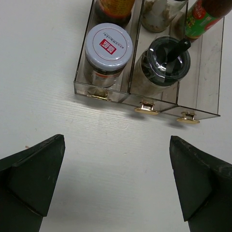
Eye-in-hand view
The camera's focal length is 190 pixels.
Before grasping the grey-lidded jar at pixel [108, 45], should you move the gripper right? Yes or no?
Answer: No
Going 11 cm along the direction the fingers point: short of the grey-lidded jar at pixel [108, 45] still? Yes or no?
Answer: Yes
